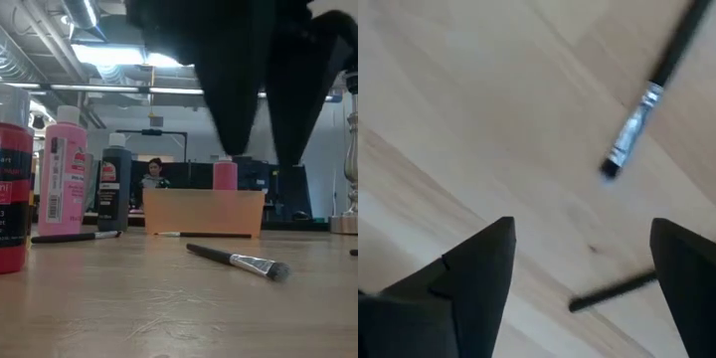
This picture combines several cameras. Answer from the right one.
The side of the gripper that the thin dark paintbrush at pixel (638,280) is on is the right.
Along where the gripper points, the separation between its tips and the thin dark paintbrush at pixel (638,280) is 0.061 meters.
